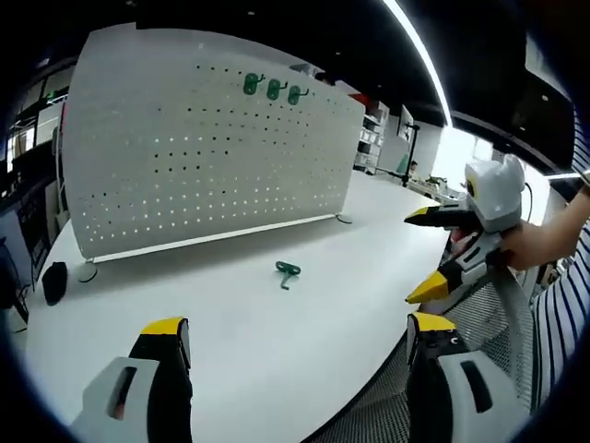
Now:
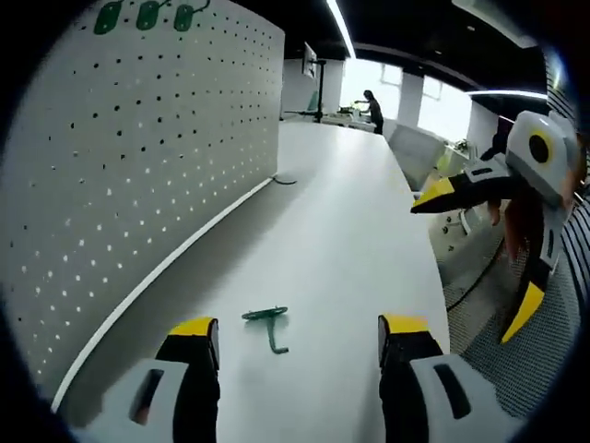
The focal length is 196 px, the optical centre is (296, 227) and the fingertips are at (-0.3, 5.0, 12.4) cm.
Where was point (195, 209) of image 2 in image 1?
[258, 213]
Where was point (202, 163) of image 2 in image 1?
[271, 187]
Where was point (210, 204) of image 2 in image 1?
[271, 214]
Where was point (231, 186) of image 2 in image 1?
[295, 209]
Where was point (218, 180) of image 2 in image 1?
[283, 202]
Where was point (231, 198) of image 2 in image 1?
[293, 217]
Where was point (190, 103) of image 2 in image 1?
[274, 147]
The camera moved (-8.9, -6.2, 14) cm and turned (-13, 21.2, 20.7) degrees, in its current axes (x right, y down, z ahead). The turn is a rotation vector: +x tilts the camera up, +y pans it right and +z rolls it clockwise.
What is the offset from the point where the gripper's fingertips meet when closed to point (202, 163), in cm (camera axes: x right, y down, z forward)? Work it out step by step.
In image 1: (271, 187)
Lens distortion: too large to triangulate
Depth by eye ≈ 23.8 cm
Right of the camera ≈ -13.1 cm
Down from the camera ≈ -8.8 cm
Offset = (right, down, depth) - fingertips = (-13.1, -8.8, 23.8) - (-0.3, 5.0, 12.4) = (-12.8, -13.8, 11.4) cm
If I closed now, would that point be between the fingertips? no
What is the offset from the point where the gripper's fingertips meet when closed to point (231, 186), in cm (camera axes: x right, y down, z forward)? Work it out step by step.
In image 1: (295, 209)
Lens distortion: too large to triangulate
Depth by eye ≈ 31.9 cm
Right of the camera ≈ -11.2 cm
Down from the camera ≈ -7.0 cm
Offset = (right, down, depth) - fingertips = (-11.2, -7.0, 31.9) - (-0.3, 5.0, 12.4) = (-10.9, -12.0, 19.5) cm
If I closed now, would that point be between the fingertips? no
